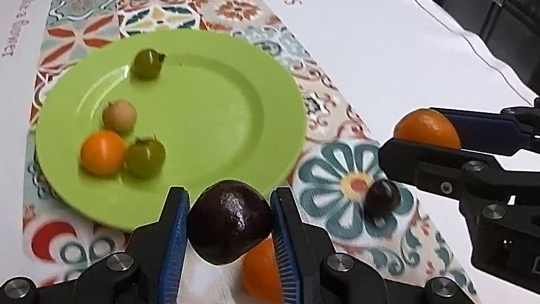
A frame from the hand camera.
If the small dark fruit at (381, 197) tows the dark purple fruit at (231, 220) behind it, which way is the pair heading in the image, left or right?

Right.

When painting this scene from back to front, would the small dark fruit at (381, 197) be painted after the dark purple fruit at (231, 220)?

No.

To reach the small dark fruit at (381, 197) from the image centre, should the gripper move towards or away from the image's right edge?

Towards.

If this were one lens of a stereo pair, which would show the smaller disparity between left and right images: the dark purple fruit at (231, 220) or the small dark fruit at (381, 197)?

The small dark fruit.

